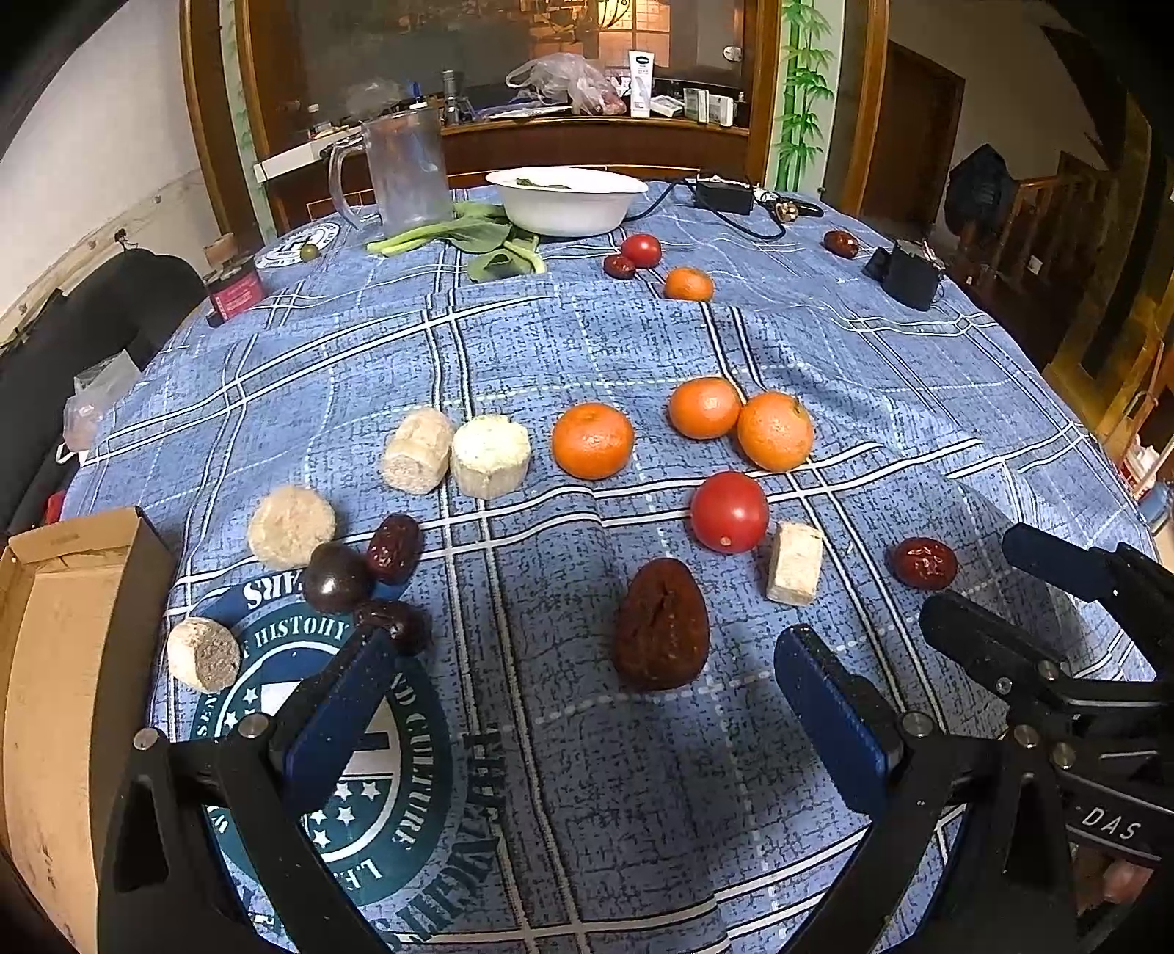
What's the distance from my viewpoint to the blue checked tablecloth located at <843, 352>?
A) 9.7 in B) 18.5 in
A
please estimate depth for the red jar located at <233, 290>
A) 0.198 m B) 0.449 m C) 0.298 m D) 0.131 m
C
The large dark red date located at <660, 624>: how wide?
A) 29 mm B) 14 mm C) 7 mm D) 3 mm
A
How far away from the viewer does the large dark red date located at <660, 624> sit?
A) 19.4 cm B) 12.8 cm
B
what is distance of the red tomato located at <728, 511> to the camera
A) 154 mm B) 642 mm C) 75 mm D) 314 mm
A
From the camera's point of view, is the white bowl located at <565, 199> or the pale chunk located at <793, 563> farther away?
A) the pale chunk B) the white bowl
B
